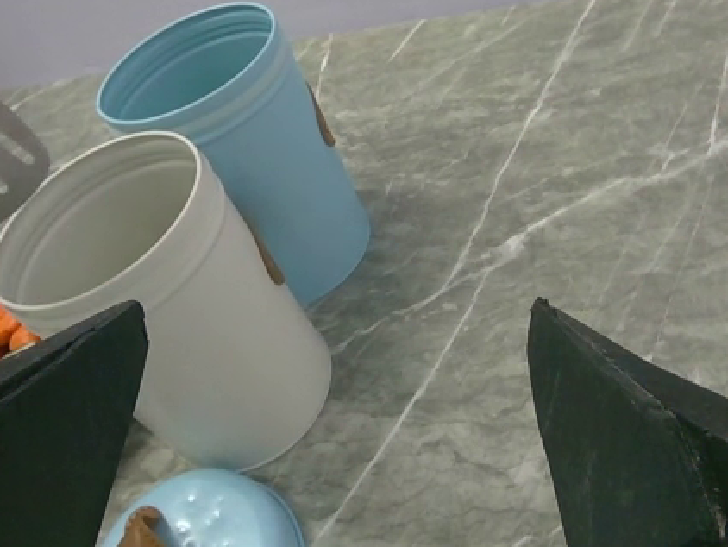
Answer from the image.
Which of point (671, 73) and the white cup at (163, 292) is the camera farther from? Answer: Probably point (671, 73).
